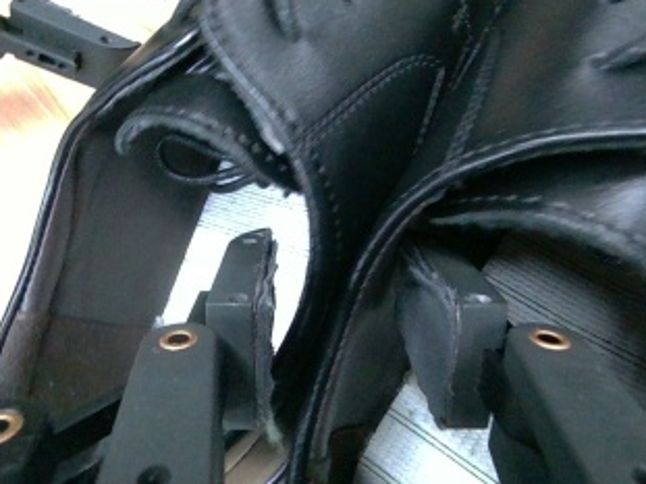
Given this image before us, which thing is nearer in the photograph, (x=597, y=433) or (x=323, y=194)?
(x=597, y=433)

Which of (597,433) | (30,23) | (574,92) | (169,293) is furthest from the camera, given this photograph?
(169,293)

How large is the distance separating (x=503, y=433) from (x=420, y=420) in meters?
0.088

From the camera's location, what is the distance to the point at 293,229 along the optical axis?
0.184 meters

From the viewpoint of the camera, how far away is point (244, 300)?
7.5 cm

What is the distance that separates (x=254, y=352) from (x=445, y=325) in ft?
0.107

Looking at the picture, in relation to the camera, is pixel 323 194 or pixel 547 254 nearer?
pixel 323 194

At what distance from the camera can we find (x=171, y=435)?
0.173ft

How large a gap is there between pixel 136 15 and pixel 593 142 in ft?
0.786

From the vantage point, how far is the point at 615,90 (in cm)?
7.6

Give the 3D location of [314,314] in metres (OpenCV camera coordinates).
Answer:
(-0.002, 0.015, 0.094)

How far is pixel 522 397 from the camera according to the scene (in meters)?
0.065

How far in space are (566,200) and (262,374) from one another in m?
0.059

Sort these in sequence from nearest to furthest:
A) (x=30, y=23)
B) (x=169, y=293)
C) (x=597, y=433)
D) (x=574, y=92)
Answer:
(x=597, y=433) < (x=574, y=92) < (x=30, y=23) < (x=169, y=293)

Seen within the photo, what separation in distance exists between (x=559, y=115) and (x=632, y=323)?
99 millimetres

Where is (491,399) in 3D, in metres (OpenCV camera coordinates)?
(0.027, 0.026, 0.075)

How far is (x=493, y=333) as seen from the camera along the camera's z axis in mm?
76

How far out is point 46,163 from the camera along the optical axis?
0.235 metres

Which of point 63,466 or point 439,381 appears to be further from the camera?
point 439,381

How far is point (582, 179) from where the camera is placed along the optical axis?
77 mm

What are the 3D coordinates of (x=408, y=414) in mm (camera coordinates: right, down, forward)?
(29, 59, 155)

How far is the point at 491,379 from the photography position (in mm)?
75

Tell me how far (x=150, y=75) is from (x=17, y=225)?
0.559 feet
